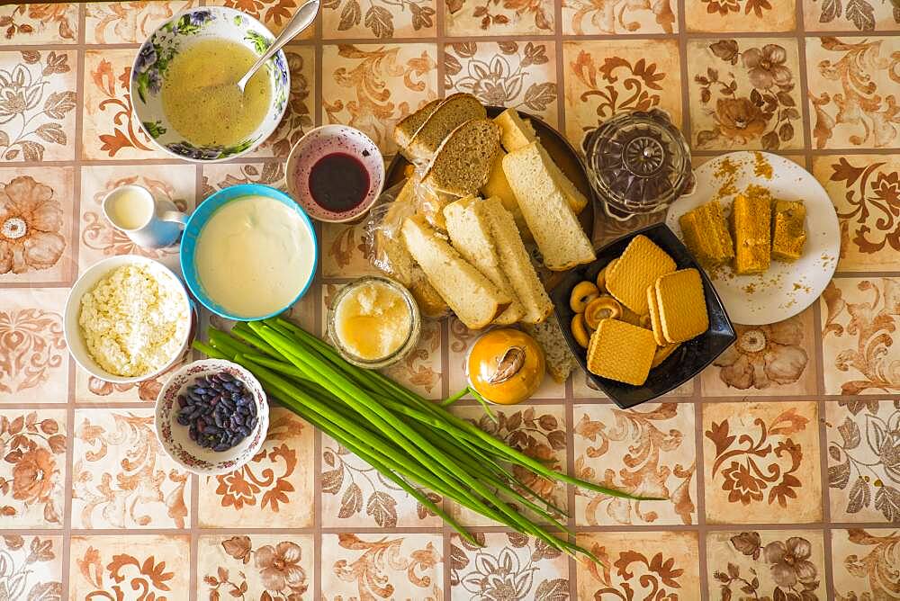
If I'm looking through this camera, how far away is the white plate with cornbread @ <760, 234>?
104 cm.

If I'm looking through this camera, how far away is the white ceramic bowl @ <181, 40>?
108 cm.

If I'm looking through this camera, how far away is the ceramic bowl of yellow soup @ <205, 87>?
108 cm.

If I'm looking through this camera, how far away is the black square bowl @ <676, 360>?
104 cm.

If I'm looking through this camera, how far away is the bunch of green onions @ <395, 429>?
103 cm.

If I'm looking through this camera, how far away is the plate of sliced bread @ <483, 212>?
102 cm.

